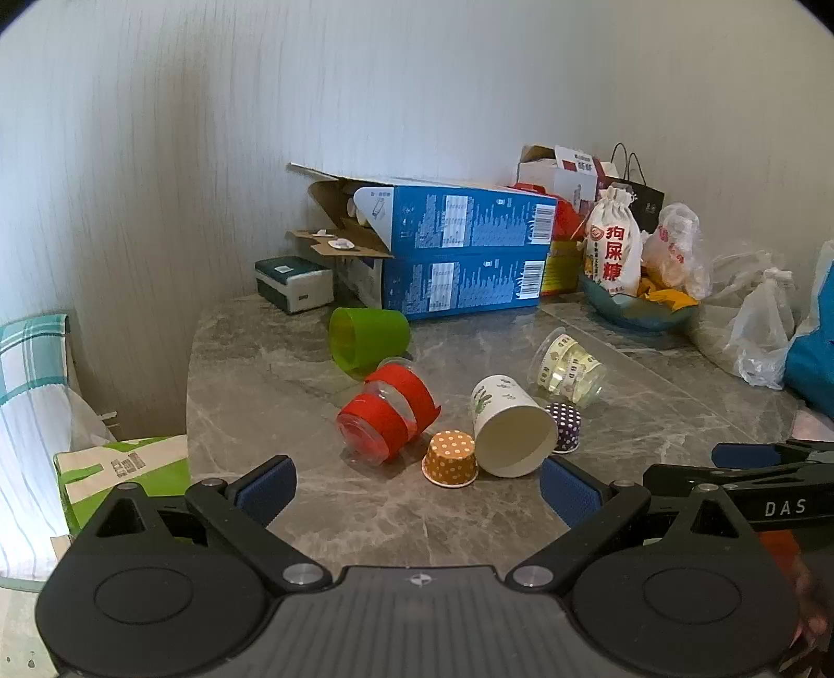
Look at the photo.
Who's farther from the camera here, the orange dotted cup at (450, 464) or the green cup at (366, 337)?
=> the green cup
Hey, how wide's the orange dotted cup at (450, 464)?
=> 4.3 centimetres
In this picture, how far from the camera is the white paper cup at (516, 434)?
=> 30.7 centimetres
For the log: distance between the orange dotted cup at (450, 464) and the green cup at (366, 337)?
=> 19.3 centimetres
